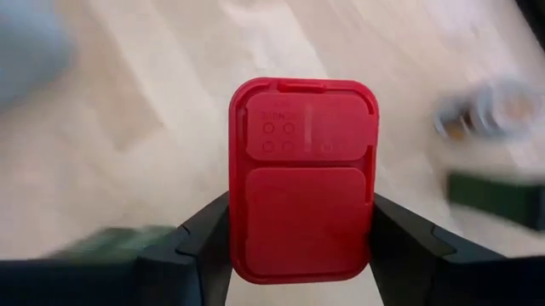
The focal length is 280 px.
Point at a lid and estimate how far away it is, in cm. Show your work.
Pixel: (303, 121)
Edge pixels: (303, 80), (303, 281)
Size in pixels = 281 - 80 = 201 px
Physical size ≈ 6.3 cm
Distance = focal length × physical size / size in pixels = 280 × 6.3 / 201 = 8.8 cm
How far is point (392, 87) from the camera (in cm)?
22.0
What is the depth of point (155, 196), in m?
0.23
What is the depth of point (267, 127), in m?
0.08
